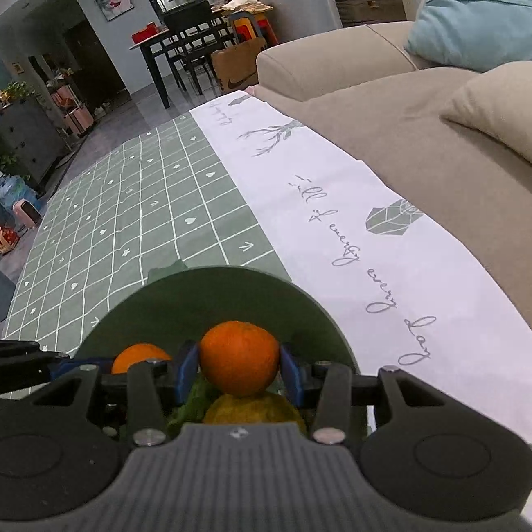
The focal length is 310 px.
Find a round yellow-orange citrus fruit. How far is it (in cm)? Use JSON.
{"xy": [239, 353], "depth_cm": 12.6}
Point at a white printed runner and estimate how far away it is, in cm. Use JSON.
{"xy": [411, 300], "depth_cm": 21.2}
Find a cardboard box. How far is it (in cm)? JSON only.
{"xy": [234, 63], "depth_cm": 188.6}
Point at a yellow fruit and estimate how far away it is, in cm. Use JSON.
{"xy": [266, 407], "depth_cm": 15.0}
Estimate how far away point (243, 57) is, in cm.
186.1
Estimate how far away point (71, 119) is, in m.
3.368
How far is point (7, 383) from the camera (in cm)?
12.9
